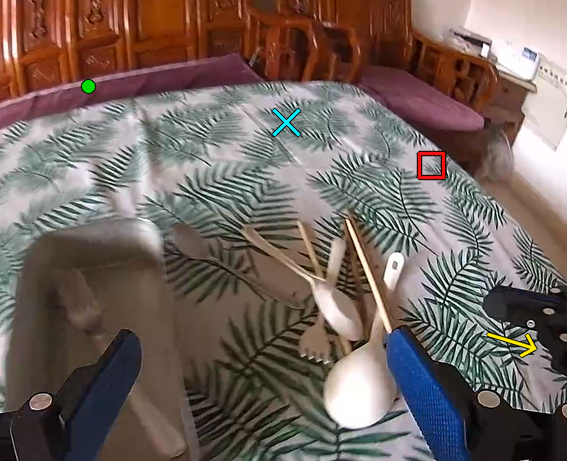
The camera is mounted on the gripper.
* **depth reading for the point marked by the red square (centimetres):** 49.5
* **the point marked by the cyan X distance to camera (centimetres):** 52.5
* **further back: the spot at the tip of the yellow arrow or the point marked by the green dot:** point marked by the green dot
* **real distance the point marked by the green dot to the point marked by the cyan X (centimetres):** 77.6
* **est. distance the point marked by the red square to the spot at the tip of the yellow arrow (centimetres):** 32.7
